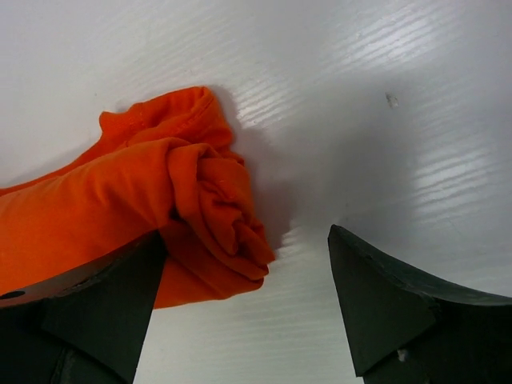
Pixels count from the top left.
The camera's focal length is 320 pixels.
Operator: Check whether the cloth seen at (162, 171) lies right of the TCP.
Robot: no
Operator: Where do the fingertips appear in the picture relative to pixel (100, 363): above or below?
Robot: above
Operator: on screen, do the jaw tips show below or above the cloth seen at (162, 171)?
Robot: below
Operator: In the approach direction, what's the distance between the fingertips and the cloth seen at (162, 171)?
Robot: 0.7 cm
